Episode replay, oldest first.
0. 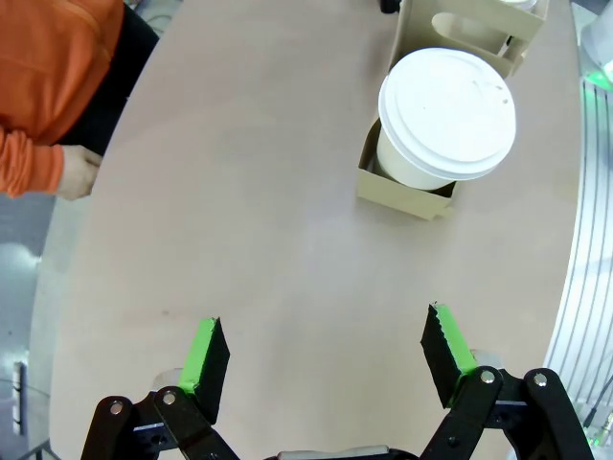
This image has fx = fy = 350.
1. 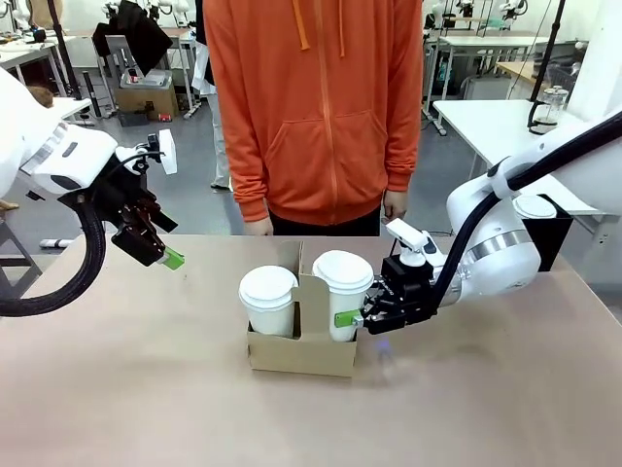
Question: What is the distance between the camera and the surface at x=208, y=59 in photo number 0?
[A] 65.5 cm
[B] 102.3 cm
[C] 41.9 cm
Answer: [C]

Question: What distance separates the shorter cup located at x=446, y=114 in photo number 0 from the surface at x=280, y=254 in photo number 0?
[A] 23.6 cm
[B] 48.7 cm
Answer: [A]

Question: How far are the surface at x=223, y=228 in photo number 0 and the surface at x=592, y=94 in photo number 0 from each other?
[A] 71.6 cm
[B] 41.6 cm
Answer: [A]

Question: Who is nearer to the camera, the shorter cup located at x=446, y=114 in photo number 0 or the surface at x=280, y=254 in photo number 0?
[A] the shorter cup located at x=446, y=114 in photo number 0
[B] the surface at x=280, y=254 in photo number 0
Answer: [A]

